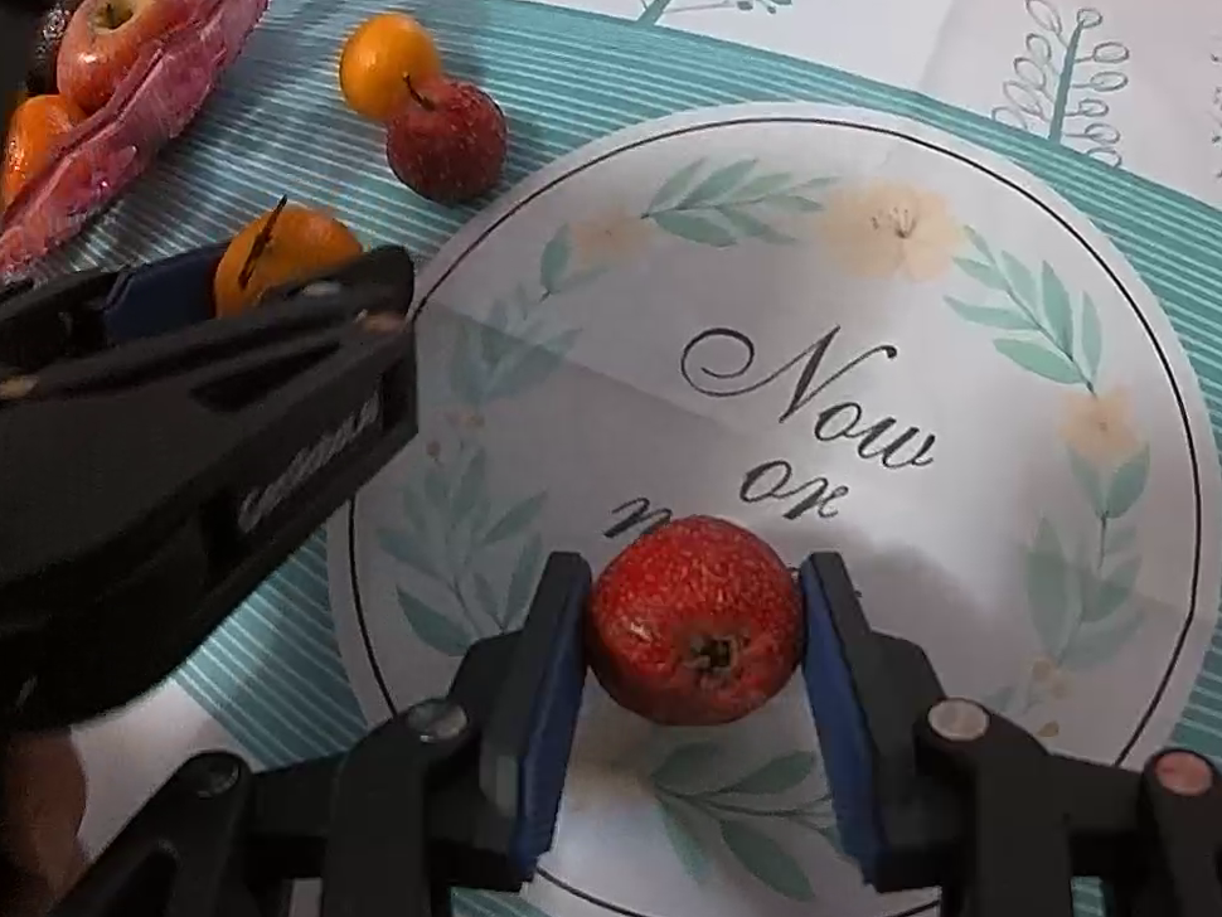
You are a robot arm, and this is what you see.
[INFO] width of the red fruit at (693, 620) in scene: 32 mm
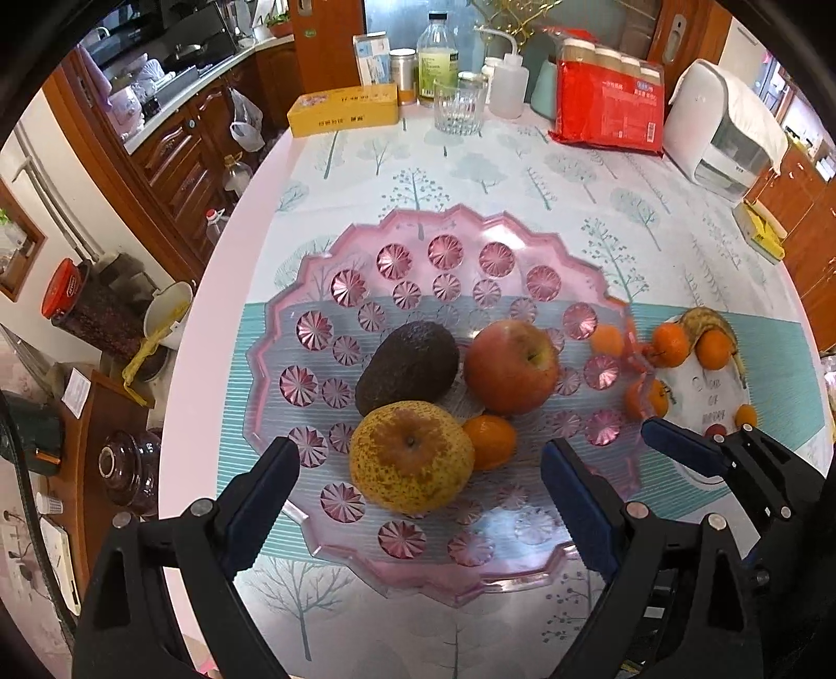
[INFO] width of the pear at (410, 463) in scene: 70 mm
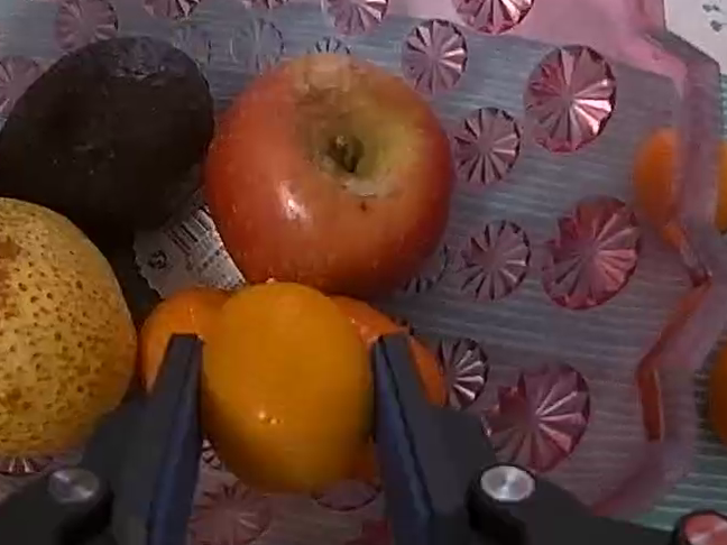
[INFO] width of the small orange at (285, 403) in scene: 28 mm
